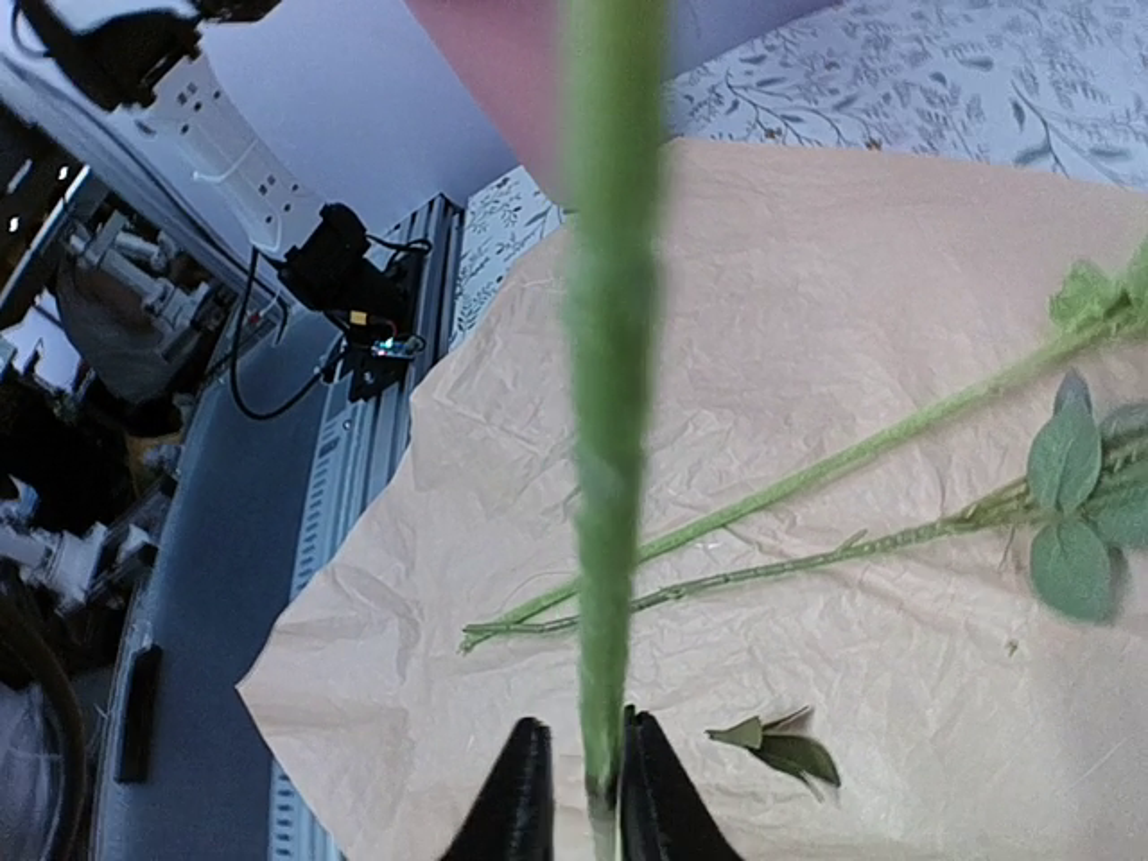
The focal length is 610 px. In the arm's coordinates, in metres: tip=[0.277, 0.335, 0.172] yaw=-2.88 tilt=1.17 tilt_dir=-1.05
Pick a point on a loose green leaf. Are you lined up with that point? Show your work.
Loose green leaf: at (775, 745)
Spot straight below the gripper: (793, 773)
Offset right in the picture ≈ -0.006 m
Offset up in the picture ≈ 0.013 m
Picture right, in the arm's axes = (cos(yaw), sin(yaw)) = (cos(-2.88), sin(-2.88)) = (-0.966, -0.259)
Picture up, in the arm's axes = (-sin(yaw), cos(yaw)) = (0.259, -0.966)
Move = offset right × picture right + offset up × picture up = -0.006 × (-0.966, -0.259) + 0.013 × (0.259, -0.966) = (0.009, -0.011) m
Goal = tip + move = (0.277, 0.335) + (0.009, -0.011) = (0.286, 0.324) m
Distance to move = √(0.009² + (-0.011)²) = 0.014 m
Lined up (within 0.02 m)? 0.014 < 0.02, so yes
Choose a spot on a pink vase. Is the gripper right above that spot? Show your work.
Pink vase: at (494, 63)
Spot straight below the gripper: (793, 773)
Offset right in the picture ≈ -0.070 m
Offset up in the picture ≈ 0.437 m
Picture right, in the arm's axes = (cos(yaw), sin(yaw)) = (cos(-2.88), sin(-2.88)) = (-0.966, -0.259)
Picture up, in the arm's axes = (-sin(yaw), cos(yaw)) = (0.259, -0.966)
Move = offset right × picture right + offset up × picture up = -0.070 × (-0.966, -0.259) + 0.437 × (0.259, -0.966) = (0.181, -0.404) m
Goal = tip + move = (0.277, 0.335) + (0.181, -0.404) = (0.458, -0.069) m
Distance to move = √(0.181² + (-0.404)²) = 0.443 m
Lined up (within 0.02 m)? 0.443 ≥ 0.02, so no
